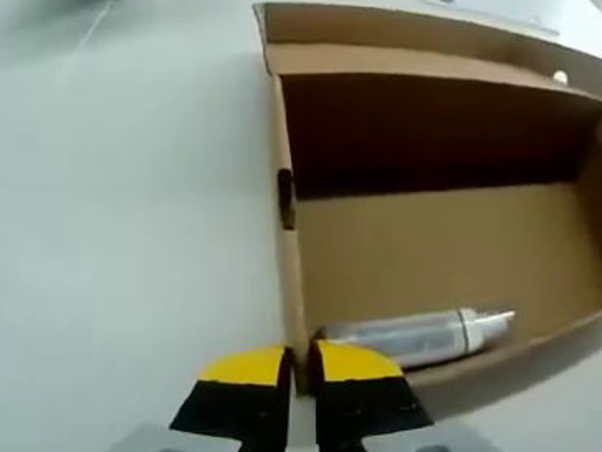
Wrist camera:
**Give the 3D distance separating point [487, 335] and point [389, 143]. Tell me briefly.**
Around 13.4cm.

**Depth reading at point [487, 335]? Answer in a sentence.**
It's roughly 17.7cm from the lens.

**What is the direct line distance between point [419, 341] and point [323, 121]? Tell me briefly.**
About 13.3cm, straight-line.

